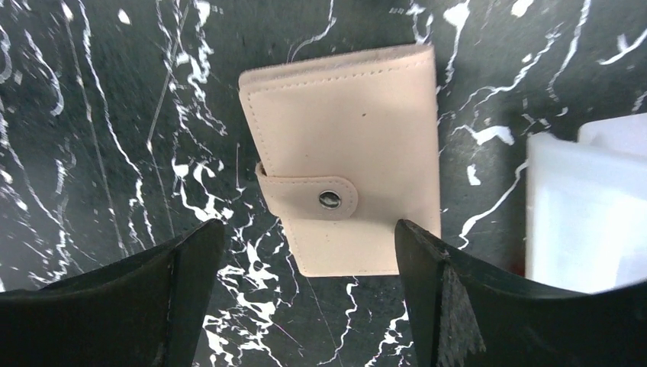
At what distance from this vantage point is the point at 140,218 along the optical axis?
0.203 m

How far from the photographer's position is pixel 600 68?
0.386ft

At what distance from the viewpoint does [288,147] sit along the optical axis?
5.29 inches

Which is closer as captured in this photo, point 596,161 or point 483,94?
point 596,161

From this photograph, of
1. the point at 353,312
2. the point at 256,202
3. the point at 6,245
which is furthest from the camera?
the point at 6,245

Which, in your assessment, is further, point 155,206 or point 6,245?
point 6,245

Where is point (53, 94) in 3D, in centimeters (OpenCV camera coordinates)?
(-13.7, -4.7, 16.6)

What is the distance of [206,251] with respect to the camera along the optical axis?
0.415ft

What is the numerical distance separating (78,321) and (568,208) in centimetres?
13.4

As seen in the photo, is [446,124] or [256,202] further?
[256,202]

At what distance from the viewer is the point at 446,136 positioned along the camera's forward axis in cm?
14.1

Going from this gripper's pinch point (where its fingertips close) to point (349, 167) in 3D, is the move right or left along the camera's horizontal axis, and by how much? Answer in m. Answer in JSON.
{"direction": "right", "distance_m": 0.018}

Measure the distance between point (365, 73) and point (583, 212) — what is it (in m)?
0.084

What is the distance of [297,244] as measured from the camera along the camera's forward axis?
162 mm

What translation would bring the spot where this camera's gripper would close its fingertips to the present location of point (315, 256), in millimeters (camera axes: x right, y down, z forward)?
(4, 17, 16)

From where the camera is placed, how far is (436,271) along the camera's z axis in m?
0.094

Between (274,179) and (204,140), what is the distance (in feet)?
0.158

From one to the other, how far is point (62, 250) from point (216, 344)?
13.4 centimetres

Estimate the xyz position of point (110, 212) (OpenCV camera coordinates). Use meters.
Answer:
(-0.134, 0.016, 0.205)

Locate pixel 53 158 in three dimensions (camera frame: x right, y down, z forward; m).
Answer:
(-0.157, -0.016, 0.189)

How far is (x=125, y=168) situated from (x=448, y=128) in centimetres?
17.0

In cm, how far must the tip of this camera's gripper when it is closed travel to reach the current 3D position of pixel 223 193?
5.8

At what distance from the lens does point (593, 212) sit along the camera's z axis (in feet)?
0.333

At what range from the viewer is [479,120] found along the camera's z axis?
0.135 metres

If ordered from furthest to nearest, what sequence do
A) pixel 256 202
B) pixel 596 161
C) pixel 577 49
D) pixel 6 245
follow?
pixel 6 245 > pixel 256 202 > pixel 577 49 > pixel 596 161

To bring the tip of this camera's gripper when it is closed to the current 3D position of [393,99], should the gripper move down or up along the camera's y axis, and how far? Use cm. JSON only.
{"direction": "up", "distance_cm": 4.9}

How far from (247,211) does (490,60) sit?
0.136m
